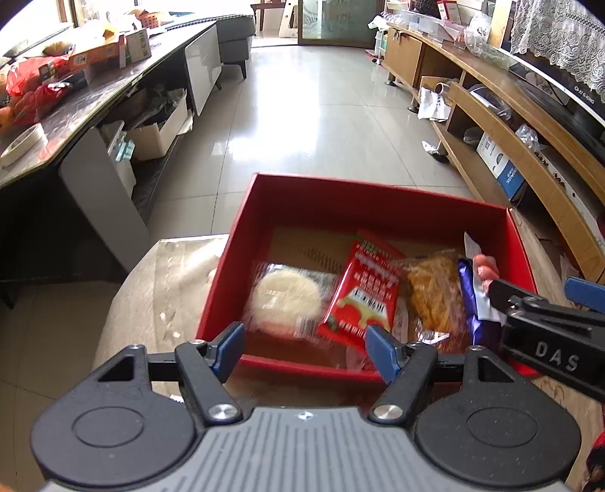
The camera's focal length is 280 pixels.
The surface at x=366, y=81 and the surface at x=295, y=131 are 0.744m apart.
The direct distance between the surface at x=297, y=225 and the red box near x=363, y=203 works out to 0.076m.
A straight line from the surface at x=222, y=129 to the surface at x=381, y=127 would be 0.605m long.
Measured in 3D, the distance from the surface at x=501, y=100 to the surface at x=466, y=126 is 0.207m.
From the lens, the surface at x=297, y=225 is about 0.303m away.
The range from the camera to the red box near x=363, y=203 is 0.271m.
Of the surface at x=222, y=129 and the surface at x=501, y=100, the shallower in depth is the surface at x=501, y=100.
